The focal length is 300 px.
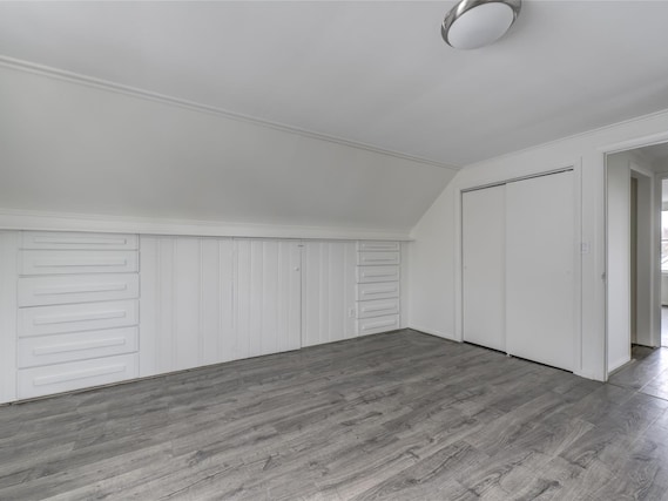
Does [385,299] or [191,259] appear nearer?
[191,259]

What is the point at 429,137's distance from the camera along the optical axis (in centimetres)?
305

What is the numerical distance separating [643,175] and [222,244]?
5.16m

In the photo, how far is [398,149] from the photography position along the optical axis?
3362mm

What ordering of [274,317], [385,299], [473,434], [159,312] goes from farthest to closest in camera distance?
[385,299] > [274,317] > [159,312] > [473,434]

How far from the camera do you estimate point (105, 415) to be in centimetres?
221

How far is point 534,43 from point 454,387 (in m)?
2.58

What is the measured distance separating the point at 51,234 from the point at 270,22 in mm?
2584

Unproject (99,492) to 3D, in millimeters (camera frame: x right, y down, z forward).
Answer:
(-1197, 1231, 1503)

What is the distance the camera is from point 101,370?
2.70m

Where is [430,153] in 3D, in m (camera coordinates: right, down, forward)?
(1.11, -1.13, 3.50)

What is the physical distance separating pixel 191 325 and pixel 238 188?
153 centimetres

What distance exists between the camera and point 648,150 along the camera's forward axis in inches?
134

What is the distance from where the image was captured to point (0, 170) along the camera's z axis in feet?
7.24

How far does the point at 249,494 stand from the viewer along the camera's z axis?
4.93 feet

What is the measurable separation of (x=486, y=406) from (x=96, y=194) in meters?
3.72

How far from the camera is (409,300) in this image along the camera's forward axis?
4.83m

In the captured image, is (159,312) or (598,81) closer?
(598,81)

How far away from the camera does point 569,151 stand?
3.08m

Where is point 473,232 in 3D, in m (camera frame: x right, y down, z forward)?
(1.84, -0.23, 3.99)

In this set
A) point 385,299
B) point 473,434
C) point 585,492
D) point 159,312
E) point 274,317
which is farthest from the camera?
point 385,299

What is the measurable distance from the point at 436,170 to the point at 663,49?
2282 millimetres
